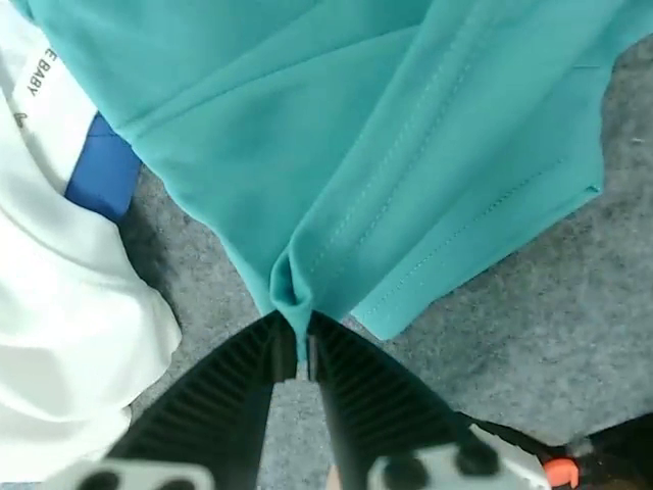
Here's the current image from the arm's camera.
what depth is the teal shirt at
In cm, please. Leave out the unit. 14.9
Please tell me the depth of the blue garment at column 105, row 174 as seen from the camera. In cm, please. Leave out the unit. 15.9
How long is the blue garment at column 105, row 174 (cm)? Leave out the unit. 2.8
